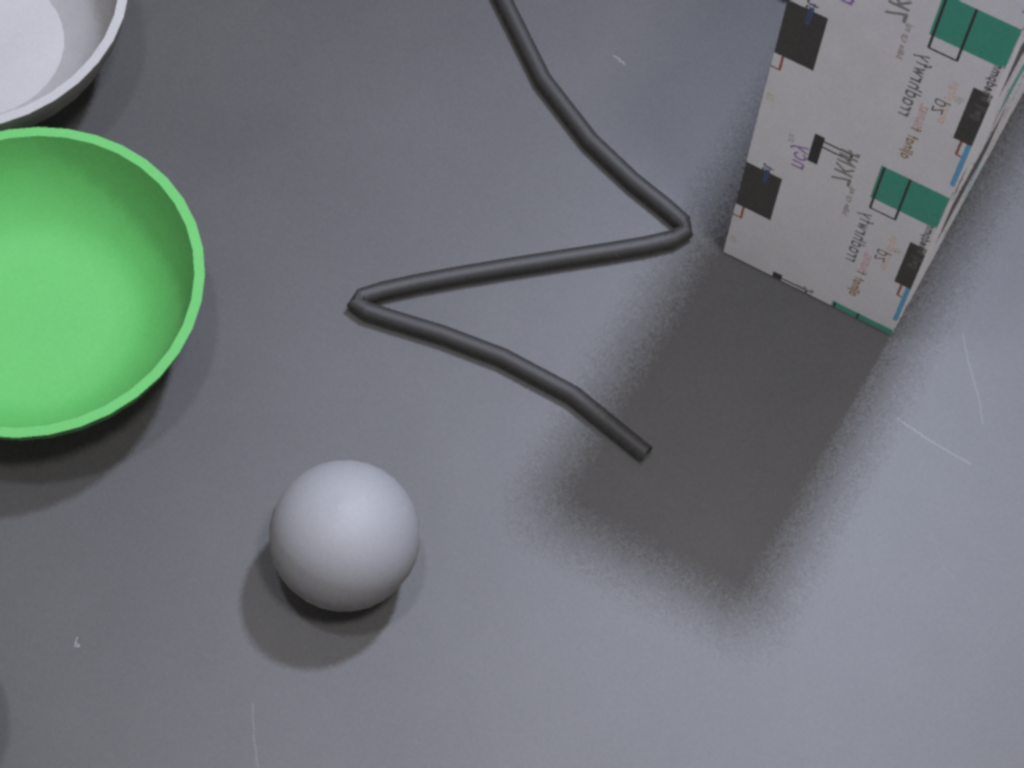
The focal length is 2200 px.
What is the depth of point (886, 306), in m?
0.668
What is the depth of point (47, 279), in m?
0.674
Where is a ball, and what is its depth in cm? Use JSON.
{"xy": [344, 535], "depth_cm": 60.2}
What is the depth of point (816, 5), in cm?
56.4
